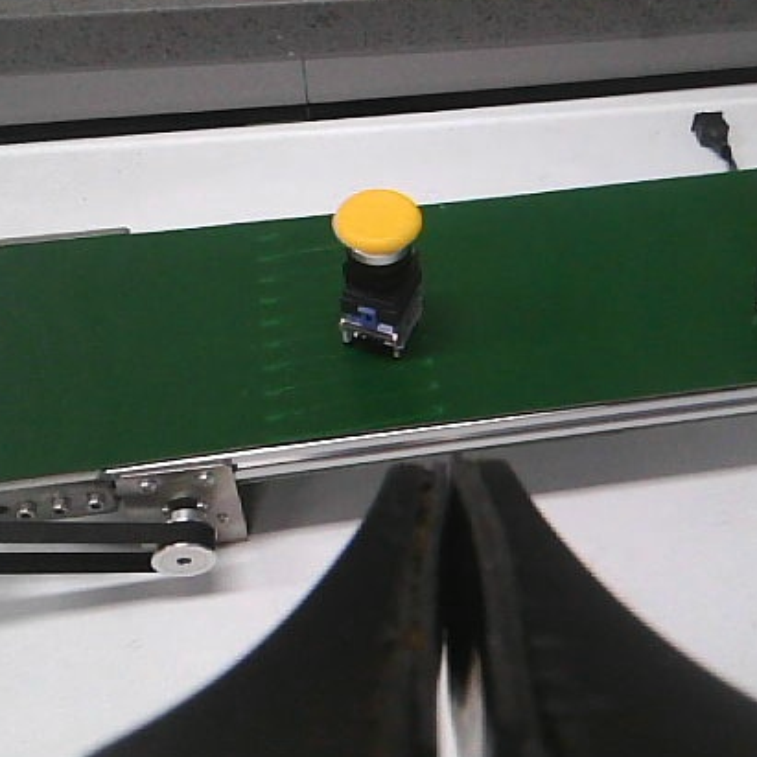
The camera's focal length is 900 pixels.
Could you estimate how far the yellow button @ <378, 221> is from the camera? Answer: About 38.0 centimeters
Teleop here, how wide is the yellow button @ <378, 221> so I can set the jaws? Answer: About 3.7 centimeters
